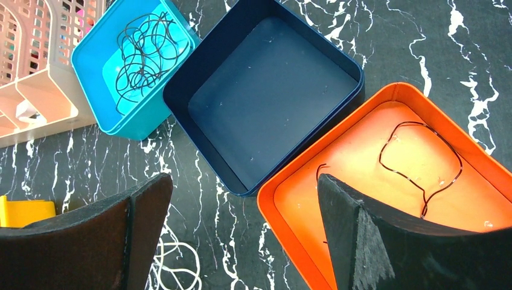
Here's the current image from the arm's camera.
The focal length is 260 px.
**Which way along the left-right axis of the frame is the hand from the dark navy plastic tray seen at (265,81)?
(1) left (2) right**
(1) left

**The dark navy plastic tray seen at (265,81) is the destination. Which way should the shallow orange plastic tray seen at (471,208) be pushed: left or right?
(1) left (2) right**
(1) left

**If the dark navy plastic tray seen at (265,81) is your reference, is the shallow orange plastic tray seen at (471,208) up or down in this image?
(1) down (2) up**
(1) down

